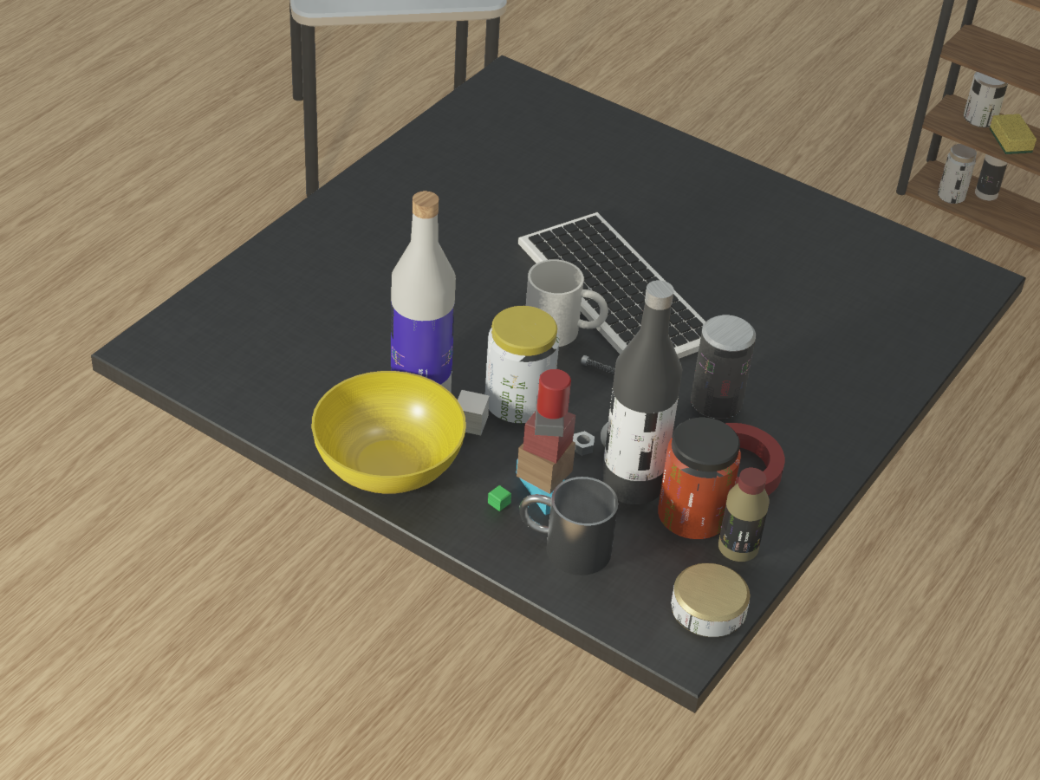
**Question:** From this vantage point, how far off is the bottle at (423, 300)?
(A) 208 cm
(B) 123 cm
**Answer:** (A) 208 cm

**Question:** From this vantage point, how far off is the jar at (519, 360)?
(A) 436 cm
(B) 896 cm
(C) 212 cm
**Answer:** (C) 212 cm

**Question:** From this vantage point, how far off is the bolt at (595, 364)?
(A) 371 cm
(B) 227 cm
**Answer:** (B) 227 cm

**Question:** From this vantage point, how far off is the point at (651, 475)?
(A) 501 cm
(B) 208 cm
(C) 134 cm
(D) 323 cm
**Answer:** (B) 208 cm

**Question:** From this vantage point, how far off is the cylinder at (554, 393)?
(A) 133 cm
(B) 89 cm
(C) 199 cm
(D) 60 cm
**Answer:** (C) 199 cm

**Question:** From this vantage point, how far off is the point at (379, 440)?
(A) 215 cm
(B) 346 cm
**Answer:** (A) 215 cm

**Question:** Range to the point at (600, 341)?
(A) 126 cm
(B) 232 cm
**Answer:** (B) 232 cm

**Question:** Please tell me whether the point at (399, 237) or the point at (351, 465) is farther from the camera.
(A) the point at (399, 237)
(B) the point at (351, 465)
**Answer:** (A) the point at (399, 237)

